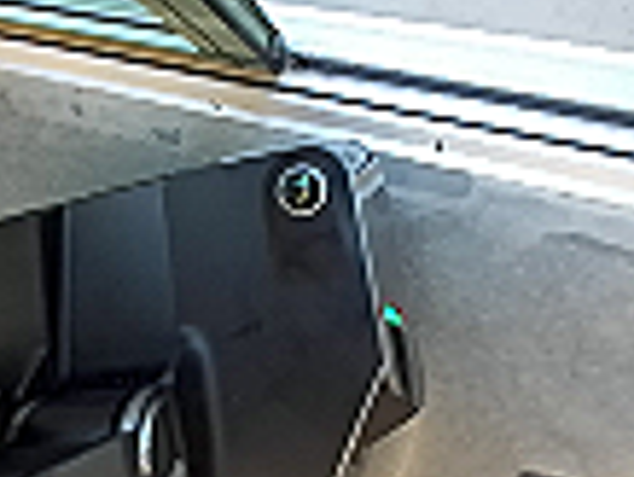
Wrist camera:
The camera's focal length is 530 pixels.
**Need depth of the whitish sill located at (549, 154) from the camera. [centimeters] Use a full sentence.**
The whitish sill located at (549, 154) has a depth from the camera of 73.7 cm.

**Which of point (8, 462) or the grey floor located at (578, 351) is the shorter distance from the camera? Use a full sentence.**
Checking point (8, 462) against the grey floor located at (578, 351), the one with less depth is point (8, 462).

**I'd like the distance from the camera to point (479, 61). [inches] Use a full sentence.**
From the lens, point (479, 61) is about 30.3 in away.

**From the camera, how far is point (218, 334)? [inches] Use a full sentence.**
Looking through the camera, point (218, 334) is about 22.4 in away.

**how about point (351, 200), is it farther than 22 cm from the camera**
Yes

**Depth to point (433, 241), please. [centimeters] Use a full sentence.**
In camera coordinates, point (433, 241) has a depth of 78.2 cm.

